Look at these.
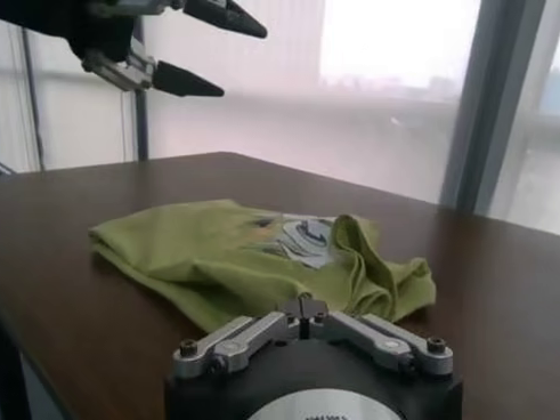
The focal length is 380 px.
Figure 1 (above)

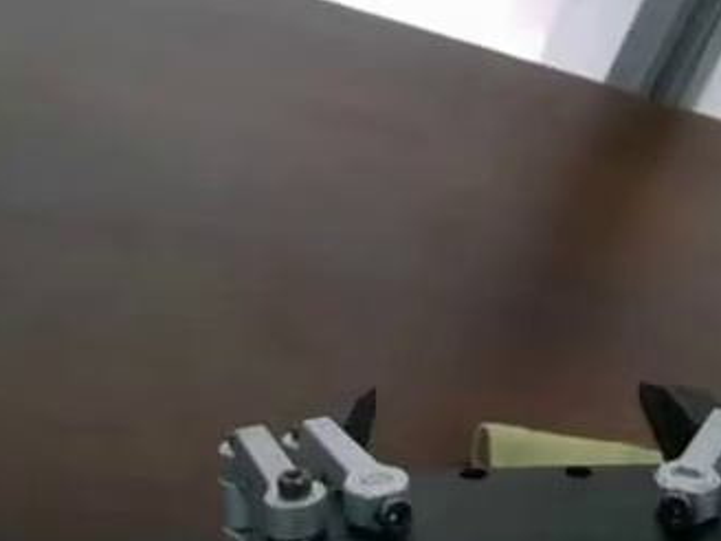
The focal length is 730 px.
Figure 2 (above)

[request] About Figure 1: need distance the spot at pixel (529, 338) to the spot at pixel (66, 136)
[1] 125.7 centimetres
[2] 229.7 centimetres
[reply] 2
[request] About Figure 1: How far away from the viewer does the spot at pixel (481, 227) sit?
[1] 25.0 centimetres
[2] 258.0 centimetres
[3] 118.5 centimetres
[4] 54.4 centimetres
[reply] 4
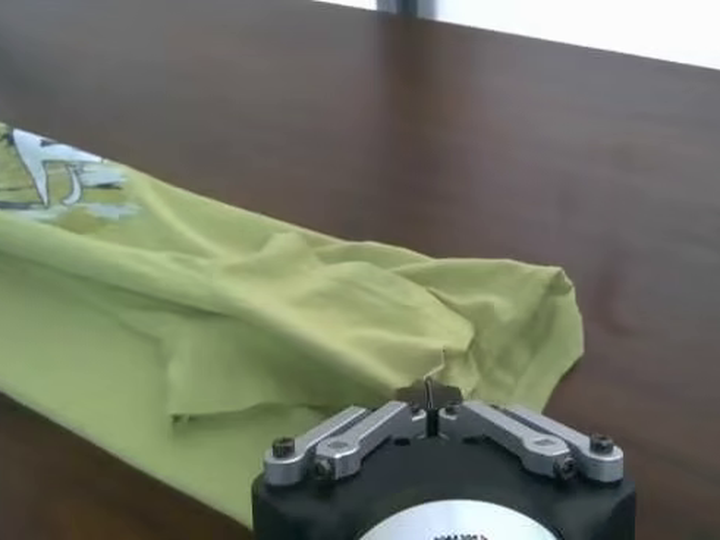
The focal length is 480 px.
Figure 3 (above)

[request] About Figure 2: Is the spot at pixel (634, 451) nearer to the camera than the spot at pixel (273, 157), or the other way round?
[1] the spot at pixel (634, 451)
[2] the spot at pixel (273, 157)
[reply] 1
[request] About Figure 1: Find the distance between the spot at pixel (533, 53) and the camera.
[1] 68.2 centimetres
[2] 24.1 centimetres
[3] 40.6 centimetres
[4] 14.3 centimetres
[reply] 1
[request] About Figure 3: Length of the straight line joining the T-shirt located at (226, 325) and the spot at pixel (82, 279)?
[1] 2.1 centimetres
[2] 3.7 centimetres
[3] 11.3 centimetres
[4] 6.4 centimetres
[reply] 3
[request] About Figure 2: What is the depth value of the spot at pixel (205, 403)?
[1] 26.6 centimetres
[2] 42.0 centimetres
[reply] 1
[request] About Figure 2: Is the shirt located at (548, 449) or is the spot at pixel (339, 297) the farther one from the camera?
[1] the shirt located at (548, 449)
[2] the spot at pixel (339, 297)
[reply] 2
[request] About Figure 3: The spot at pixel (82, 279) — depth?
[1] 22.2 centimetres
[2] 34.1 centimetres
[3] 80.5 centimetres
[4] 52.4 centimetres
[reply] 2
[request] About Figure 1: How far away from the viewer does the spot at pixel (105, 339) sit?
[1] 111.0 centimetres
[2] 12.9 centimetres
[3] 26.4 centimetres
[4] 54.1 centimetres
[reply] 3
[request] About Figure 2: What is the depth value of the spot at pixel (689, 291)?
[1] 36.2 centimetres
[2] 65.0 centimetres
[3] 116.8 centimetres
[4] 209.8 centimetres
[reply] 1
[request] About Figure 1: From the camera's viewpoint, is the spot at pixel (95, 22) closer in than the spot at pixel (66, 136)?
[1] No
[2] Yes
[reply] 2
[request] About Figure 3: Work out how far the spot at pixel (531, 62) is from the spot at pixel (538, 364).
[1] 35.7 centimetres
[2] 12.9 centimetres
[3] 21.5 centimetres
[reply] 1
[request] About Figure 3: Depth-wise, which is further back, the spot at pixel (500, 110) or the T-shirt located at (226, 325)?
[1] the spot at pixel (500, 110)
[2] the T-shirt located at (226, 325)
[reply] 1
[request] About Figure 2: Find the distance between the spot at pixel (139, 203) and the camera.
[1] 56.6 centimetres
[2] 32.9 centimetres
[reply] 2
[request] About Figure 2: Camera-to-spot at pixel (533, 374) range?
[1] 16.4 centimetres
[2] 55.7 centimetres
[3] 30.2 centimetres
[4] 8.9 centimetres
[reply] 3
